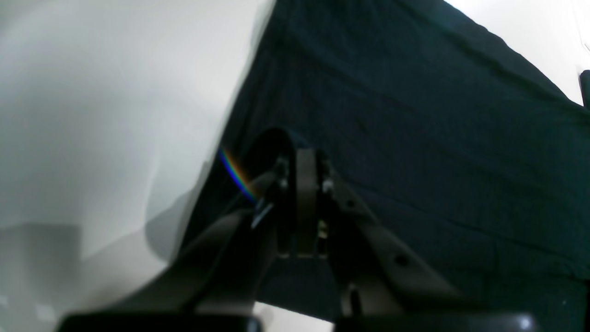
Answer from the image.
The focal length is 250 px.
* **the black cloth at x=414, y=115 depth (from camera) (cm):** 23.8
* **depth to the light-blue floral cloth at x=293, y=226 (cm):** Not visible.
